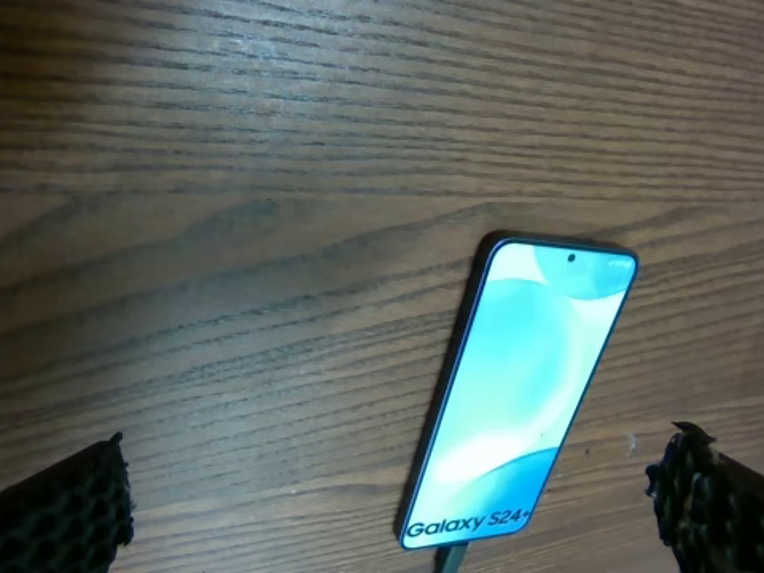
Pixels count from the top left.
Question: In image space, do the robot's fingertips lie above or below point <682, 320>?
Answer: Below

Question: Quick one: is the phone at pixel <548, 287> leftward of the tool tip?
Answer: No

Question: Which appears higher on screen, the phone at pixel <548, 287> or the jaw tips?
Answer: The phone at pixel <548, 287>

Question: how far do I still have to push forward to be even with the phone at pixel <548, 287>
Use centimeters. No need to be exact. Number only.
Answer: 11

